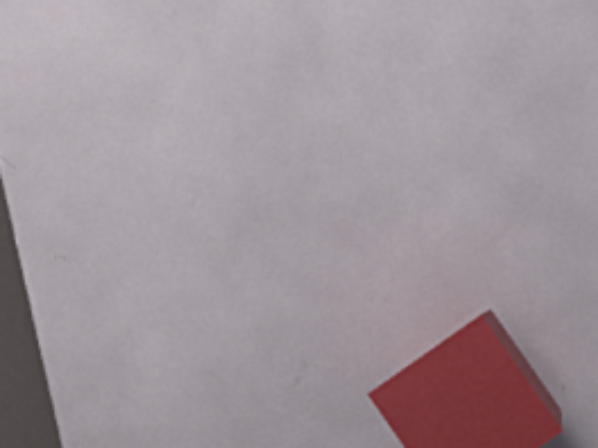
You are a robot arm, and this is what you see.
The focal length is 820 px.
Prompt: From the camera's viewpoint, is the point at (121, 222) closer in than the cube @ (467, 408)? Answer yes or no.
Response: no

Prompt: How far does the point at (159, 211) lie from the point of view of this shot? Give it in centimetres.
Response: roughly 30.8 cm

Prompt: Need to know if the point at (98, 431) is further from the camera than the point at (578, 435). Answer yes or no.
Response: yes

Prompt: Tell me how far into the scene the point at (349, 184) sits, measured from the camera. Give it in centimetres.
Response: roughly 28.9 cm

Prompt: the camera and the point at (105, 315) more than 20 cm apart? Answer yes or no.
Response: yes

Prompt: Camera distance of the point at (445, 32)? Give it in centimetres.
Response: roughly 28.2 cm

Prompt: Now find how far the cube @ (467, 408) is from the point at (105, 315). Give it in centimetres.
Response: roughly 14.3 cm

